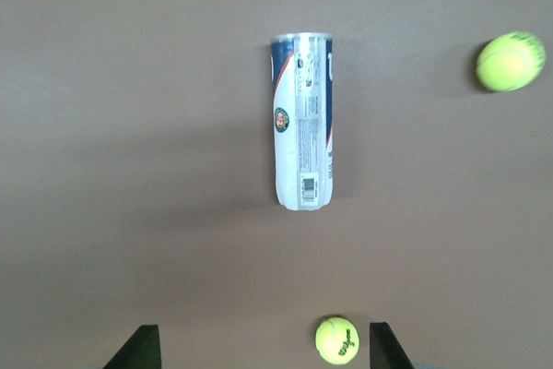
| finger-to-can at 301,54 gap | 0.326 m. |
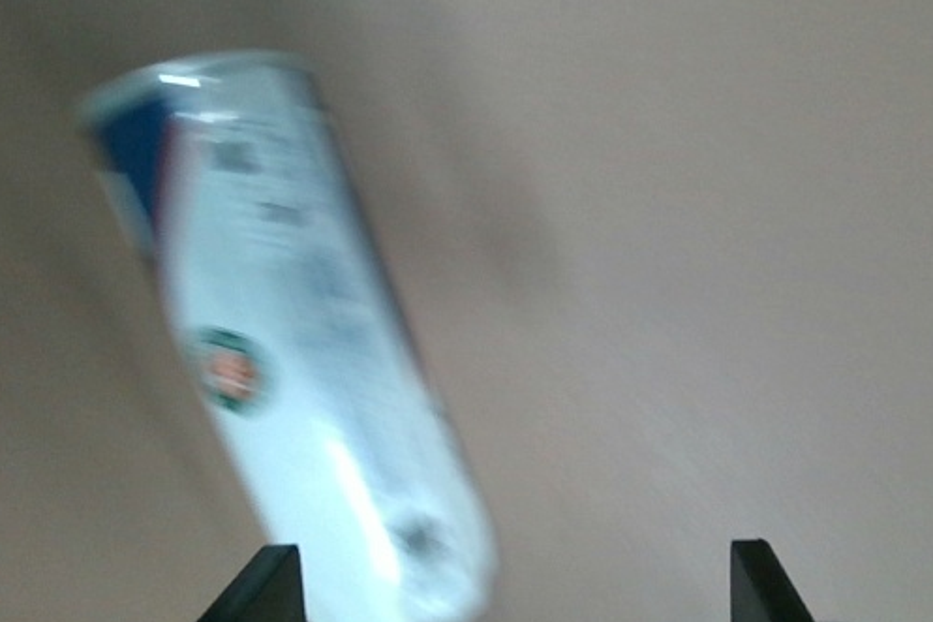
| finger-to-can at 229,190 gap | 0.146 m. |
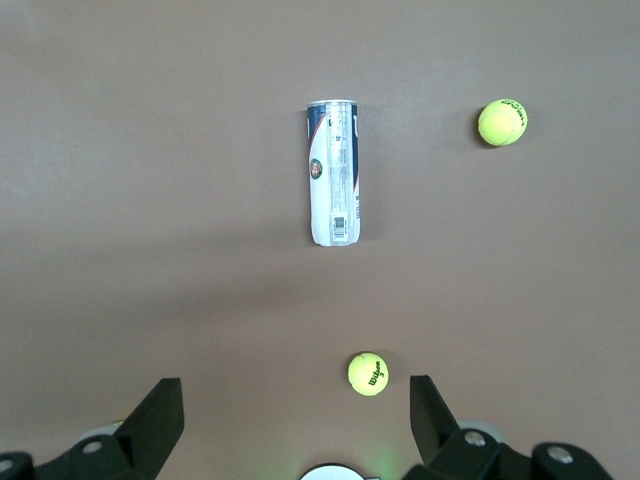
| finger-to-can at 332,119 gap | 0.448 m. |
